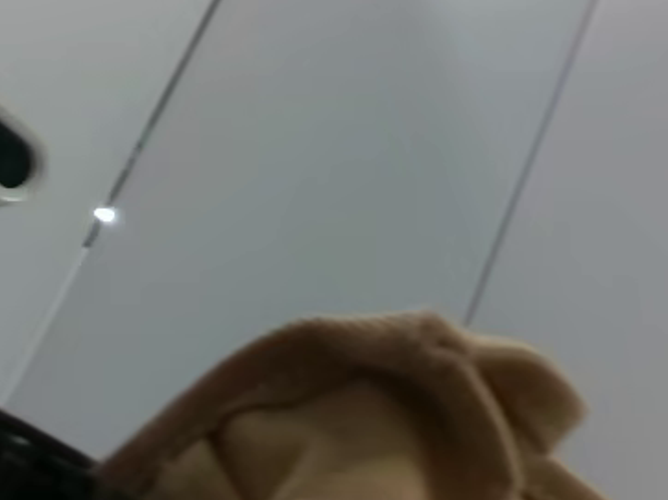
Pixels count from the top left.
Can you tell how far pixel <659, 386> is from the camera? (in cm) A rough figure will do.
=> Approximately 64 centimetres.
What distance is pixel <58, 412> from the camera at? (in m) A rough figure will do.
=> I'd say 0.86 metres.
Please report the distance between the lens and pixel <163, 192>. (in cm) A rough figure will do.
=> It's roughly 93 centimetres from the lens.
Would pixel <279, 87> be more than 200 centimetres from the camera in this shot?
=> No
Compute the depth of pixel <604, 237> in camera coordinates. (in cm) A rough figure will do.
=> The camera is 71 centimetres from pixel <604, 237>.
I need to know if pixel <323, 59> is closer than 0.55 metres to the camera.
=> No
